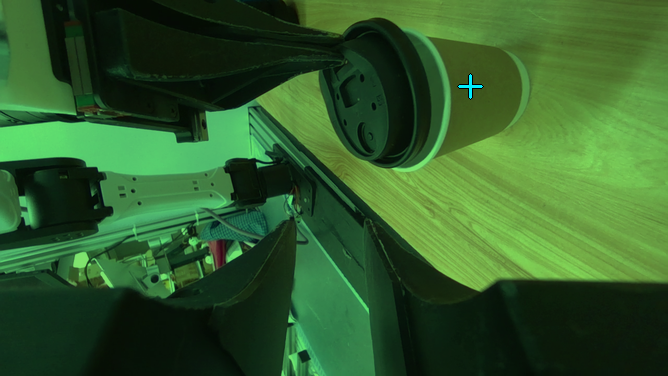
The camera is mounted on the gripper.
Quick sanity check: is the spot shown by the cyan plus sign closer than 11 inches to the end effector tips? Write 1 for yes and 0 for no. 1
